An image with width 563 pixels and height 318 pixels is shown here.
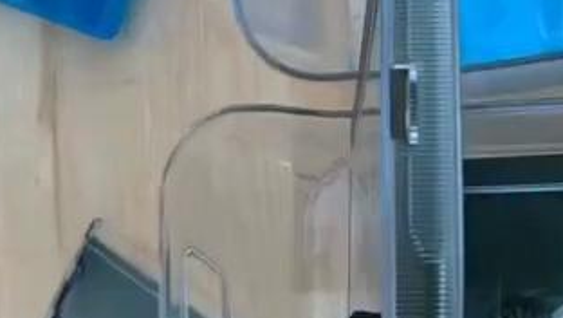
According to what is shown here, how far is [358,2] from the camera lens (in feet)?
0.96

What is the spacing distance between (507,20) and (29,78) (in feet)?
0.87

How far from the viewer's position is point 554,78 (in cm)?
25.5

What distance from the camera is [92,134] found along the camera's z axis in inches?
13.42

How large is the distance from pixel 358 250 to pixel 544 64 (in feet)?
0.40

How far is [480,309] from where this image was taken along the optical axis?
251 mm

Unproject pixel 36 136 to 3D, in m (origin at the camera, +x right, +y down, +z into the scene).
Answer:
(-0.140, -0.012, 0.354)

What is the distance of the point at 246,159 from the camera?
30.7 cm

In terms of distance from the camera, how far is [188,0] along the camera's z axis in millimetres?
326

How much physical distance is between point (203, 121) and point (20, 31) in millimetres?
130

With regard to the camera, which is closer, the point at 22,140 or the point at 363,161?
the point at 363,161

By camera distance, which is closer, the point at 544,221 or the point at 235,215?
the point at 544,221

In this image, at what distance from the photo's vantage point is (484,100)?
0.26 m

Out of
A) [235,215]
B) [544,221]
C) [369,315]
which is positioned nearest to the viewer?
[369,315]

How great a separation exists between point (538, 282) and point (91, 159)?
245mm

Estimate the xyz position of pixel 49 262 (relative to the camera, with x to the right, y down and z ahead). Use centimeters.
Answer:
(-13.3, 6.1, 34.5)

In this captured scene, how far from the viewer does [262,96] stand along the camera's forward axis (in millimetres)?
307
